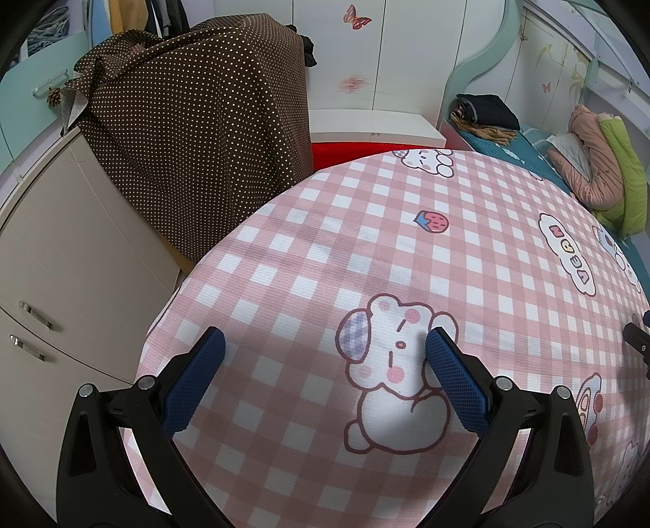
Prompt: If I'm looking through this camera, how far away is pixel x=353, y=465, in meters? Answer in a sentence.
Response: Pixel x=353, y=465 has a depth from the camera of 0.080 meters.

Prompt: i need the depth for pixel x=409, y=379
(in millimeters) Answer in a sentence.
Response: The range from the camera to pixel x=409, y=379 is 103 millimeters.

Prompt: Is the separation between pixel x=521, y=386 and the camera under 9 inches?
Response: yes

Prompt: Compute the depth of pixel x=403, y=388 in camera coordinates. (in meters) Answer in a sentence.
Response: Looking through the camera, pixel x=403, y=388 is about 0.101 meters away.

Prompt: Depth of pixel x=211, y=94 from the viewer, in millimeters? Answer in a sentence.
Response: Pixel x=211, y=94 appears at a camera distance of 353 millimeters.

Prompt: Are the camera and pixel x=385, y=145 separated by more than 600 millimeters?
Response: yes

